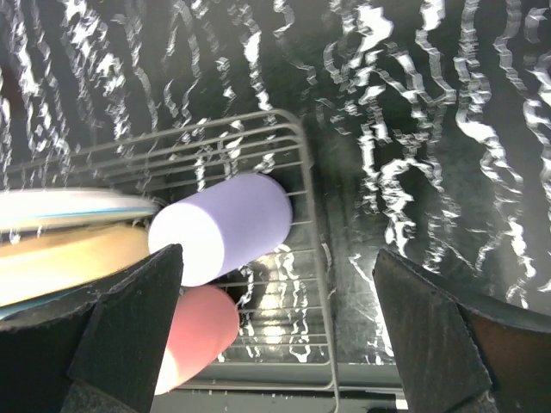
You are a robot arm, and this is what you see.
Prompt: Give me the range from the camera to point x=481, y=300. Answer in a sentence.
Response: Relative to the camera, point x=481, y=300 sits at a depth of 8.7 centimeters.

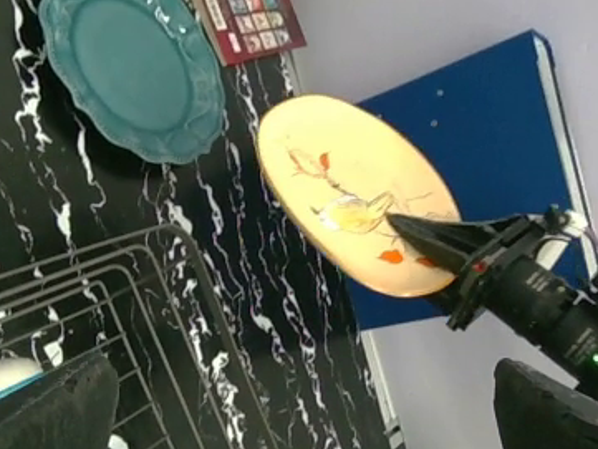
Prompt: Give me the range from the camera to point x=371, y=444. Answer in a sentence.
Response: Relative to the camera, point x=371, y=444 sits at a depth of 77.2 centimeters.

